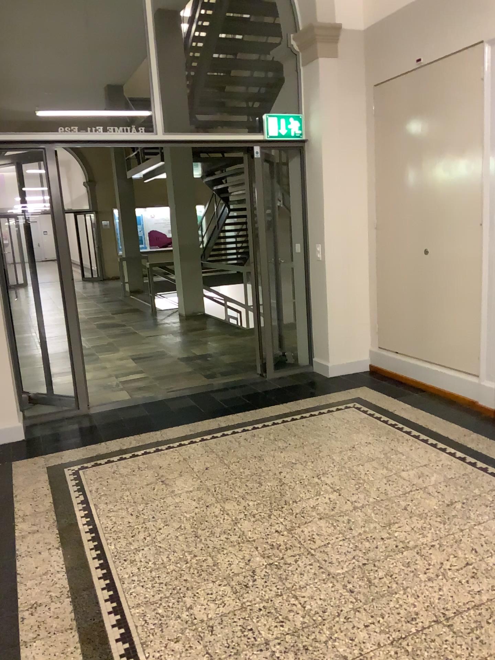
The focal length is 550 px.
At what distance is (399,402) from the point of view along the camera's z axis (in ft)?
13.9

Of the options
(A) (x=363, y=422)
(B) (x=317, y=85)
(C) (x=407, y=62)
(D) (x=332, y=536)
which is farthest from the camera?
(B) (x=317, y=85)

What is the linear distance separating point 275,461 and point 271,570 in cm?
107

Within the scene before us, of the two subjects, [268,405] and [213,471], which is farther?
[268,405]

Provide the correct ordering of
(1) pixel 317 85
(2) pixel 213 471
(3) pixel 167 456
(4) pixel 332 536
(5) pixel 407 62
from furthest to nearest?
(1) pixel 317 85
(5) pixel 407 62
(3) pixel 167 456
(2) pixel 213 471
(4) pixel 332 536

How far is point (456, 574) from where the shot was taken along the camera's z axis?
2.20m

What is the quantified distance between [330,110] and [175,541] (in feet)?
12.1

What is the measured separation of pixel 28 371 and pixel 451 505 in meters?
3.36

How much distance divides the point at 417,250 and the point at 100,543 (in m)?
3.22

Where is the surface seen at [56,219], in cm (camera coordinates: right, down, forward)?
(-146, -80, 422)

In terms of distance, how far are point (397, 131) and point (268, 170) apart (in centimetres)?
113

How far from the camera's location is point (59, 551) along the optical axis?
2.53 m

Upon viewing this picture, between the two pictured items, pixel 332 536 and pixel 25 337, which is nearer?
pixel 332 536

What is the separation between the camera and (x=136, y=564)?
2393 mm

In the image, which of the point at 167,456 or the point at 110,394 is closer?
the point at 167,456

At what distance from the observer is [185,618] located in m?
2.06

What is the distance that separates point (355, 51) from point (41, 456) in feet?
13.4

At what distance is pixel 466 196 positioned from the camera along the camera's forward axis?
12.7ft

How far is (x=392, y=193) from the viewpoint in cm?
466

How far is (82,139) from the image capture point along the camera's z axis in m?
4.13

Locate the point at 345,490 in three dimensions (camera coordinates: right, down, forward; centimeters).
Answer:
(53, 90, 294)

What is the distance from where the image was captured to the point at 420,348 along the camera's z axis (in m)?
4.53

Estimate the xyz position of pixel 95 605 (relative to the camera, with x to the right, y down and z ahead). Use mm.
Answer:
(-595, 1115, 2152)
